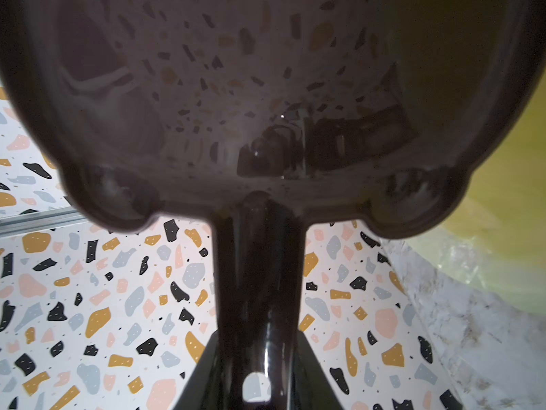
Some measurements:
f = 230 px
Give me the depth of the surface at 16,303. (Unit: cm) Tell me briefly. 45.6 centimetres or so.
What depth would a depth sensor at the camera report for the surface at 264,383, in cm? Tell me briefly. Estimated at 6.5 centimetres.
Depth estimate for the surface at 382,379, please. (Unit: cm) Tell me briefly. It's about 48.2 centimetres away.
is the surface at 412,269 nearer to camera compared to the surface at 286,393
(yes/no) no
Compute the depth of the surface at 354,347 in camera coordinates. (Unit: cm) Tell me briefly. Depth: 50.5 centimetres.
How far away from the viewer does the surface at 69,282 sit, in cm? Tell me briefly. Close to 48.9 centimetres.
